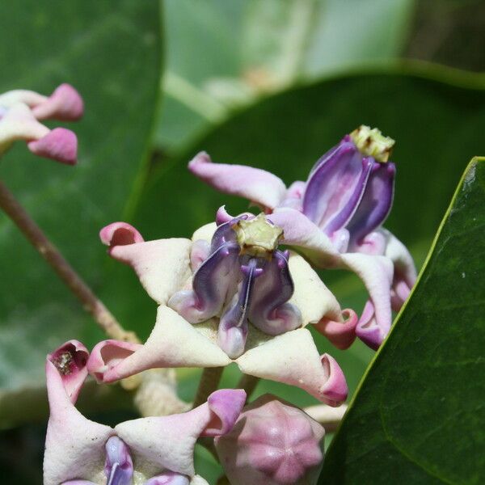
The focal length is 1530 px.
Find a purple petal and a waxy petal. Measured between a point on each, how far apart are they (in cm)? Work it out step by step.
Purple petal: at (240, 180), depth ≈ 22.8 cm
Waxy petal: at (156, 351), depth ≈ 20.0 cm
Gap across the image ≈ 2.6 cm
Depth gap = 22.8 - 20.0 = 2.8 cm
Distance = sqrt(gap across the image^2 + depth gap^2) = sqrt(2.6^2 + 2.8^2) = 3.8 cm
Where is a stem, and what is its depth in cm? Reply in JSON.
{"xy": [208, 384], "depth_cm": 21.6}
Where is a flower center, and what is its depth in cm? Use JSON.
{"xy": [257, 237], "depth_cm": 20.6}
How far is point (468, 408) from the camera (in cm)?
20.9
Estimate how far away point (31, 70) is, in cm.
30.3
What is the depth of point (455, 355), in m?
0.21
